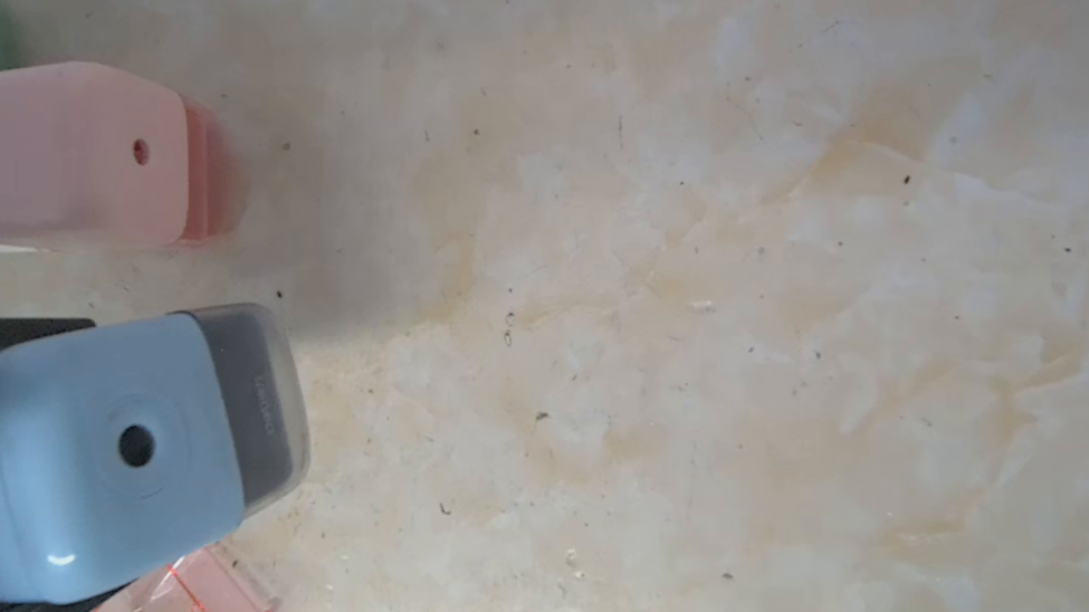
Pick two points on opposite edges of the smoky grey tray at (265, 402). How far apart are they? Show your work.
Actual size ≈ 4.9 cm
Edge pixels: (229, 305), (287, 491)
Size in pixels = √((287 − 229)² + (491 − 305)²) = 195 px
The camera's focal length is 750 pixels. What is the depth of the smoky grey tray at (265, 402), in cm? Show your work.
Depth = focal length × actual size / size in pixels = 750 × 4.9 / 195 = 18.8 cm
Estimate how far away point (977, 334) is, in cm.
25.6
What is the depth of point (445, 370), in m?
0.294
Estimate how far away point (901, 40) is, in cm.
26.3
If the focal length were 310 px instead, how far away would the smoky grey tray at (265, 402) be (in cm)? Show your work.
Depth = focal length × actual size / size in pixels = 310 × 4.9 / 195 = 7.8 cm
